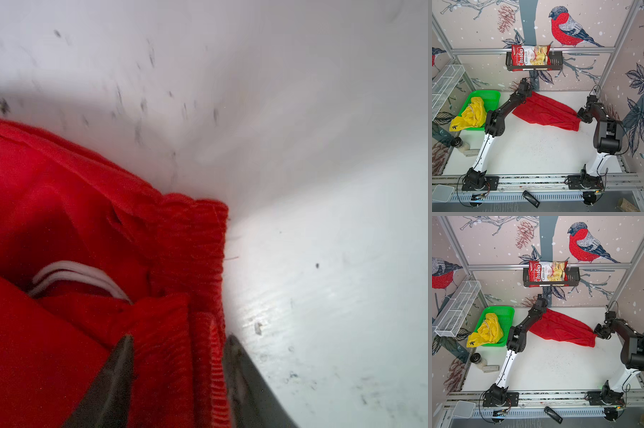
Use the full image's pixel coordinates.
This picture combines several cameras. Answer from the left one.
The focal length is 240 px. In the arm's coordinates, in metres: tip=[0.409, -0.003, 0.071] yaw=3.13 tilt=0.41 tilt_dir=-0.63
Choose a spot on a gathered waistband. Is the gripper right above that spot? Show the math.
Gathered waistband: pixel (193, 251)
Spot straight below the gripper: (202, 287)
Offset right in the image ≈ -0.006 m
Offset up in the image ≈ 0.018 m
Image right, in the arm's axes = (cos(yaw), sin(yaw)) = (cos(3.13), sin(3.13)) = (-1.000, 0.012)
Image up, in the arm's axes = (-sin(yaw), cos(yaw)) = (-0.012, -1.000)
Move = offset right * image right + offset up * image up = -0.006 * (-1.000, 0.012) + 0.018 * (-0.012, -1.000) = (0.006, -0.018) m
Target = tip + move = (0.409, -0.003) + (0.006, -0.018) = (0.415, -0.021) m
Length of the move = sqrt(0.006^2 + (-0.018)^2) = 0.019 m
Lined up (within 0.02 m)? 0.019 < 0.02, so yes
